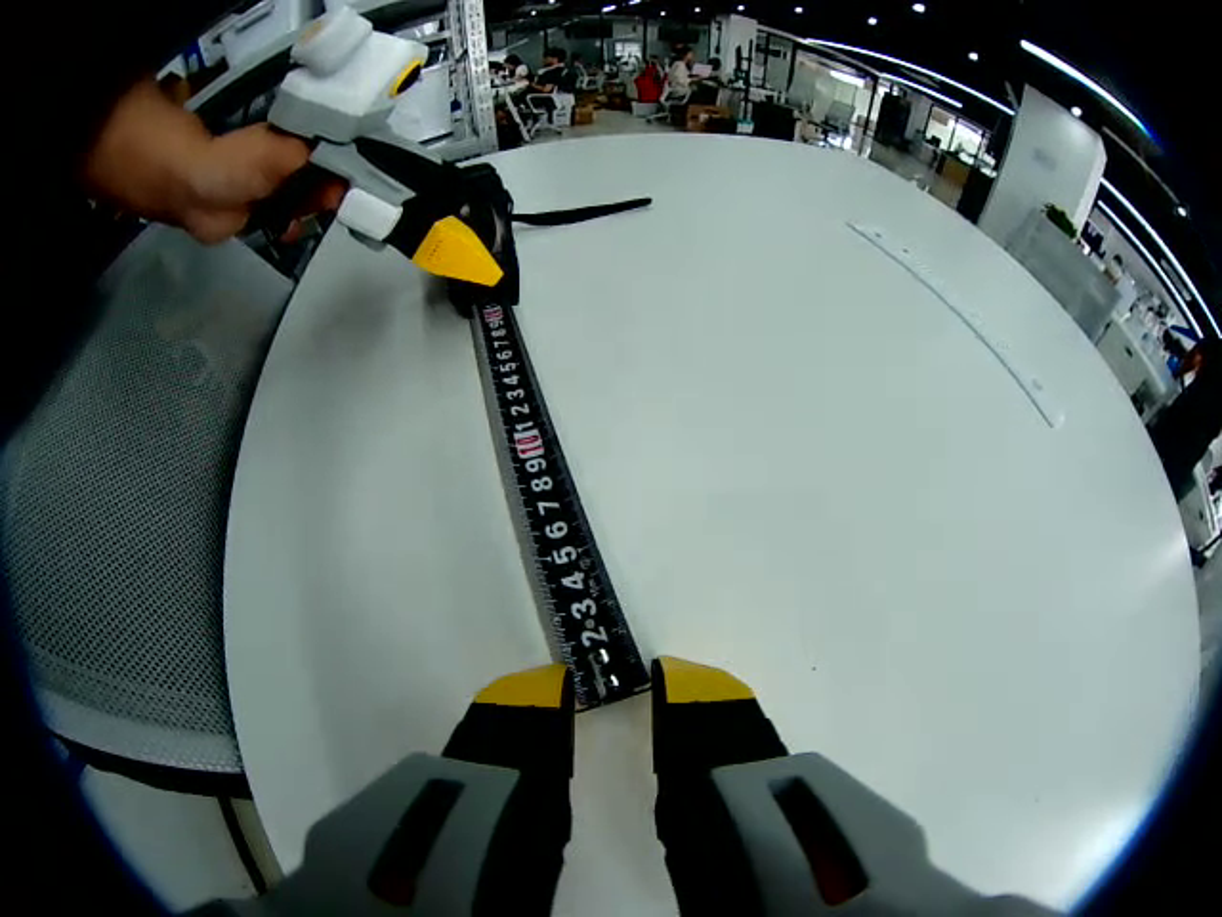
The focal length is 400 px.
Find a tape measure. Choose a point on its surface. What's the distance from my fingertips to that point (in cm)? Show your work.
Where the fingertips would meet: at (629, 658), depth ≈ 12.5 cm
Tape measure: at (579, 606), depth ≈ 12.1 cm
Forward = object depth - fingertip depth = 12.1 - 12.5 = -0.4 cm
Right of the fingertips ≈ -1.6 cm
Down from the fingertips ≈ -2.1 cm
Distance = √(forward² + right² + down²) = √((-0.4)² + (-1.6)² + (-2.1)²) = 2.7 cm
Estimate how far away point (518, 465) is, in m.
0.15
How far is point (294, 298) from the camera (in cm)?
26.9
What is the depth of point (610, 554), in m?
0.15
